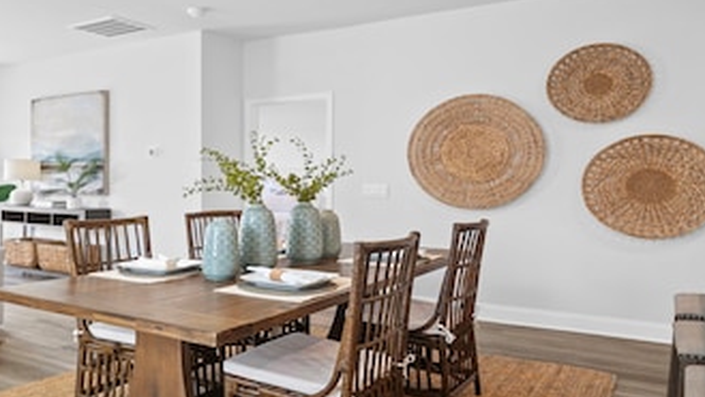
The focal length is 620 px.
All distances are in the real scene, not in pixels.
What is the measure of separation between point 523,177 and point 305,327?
2.26 metres

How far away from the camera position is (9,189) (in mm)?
6584

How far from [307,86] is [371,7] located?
1.09 m

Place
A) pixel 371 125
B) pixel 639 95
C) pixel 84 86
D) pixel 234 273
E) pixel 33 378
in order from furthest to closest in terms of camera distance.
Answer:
pixel 84 86, pixel 371 125, pixel 639 95, pixel 33 378, pixel 234 273

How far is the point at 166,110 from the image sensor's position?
19.0 ft

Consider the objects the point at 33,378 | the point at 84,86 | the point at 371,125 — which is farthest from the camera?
the point at 84,86

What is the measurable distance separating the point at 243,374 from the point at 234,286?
1.30ft

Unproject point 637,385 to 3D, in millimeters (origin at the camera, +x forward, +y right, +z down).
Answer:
(3593, 1496, 995)

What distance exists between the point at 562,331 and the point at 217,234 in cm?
311

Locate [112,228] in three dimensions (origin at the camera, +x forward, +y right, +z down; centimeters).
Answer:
(290, -118, 15)

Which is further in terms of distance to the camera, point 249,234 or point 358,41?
point 358,41

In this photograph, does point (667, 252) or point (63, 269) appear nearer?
point (667, 252)

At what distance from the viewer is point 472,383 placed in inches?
134

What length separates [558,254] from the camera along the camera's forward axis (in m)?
4.78

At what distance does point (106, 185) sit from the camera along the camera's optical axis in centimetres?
626

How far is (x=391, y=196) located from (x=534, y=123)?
50.1 inches

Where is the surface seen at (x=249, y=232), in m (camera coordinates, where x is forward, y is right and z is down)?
(2.74, -0.47, 0.15)

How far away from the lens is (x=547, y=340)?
176 inches

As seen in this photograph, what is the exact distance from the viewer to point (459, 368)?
323cm

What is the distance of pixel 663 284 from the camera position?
4492 mm

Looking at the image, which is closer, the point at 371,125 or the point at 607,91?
the point at 607,91

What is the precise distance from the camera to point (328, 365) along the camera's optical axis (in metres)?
2.17

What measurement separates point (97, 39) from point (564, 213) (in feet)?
14.6
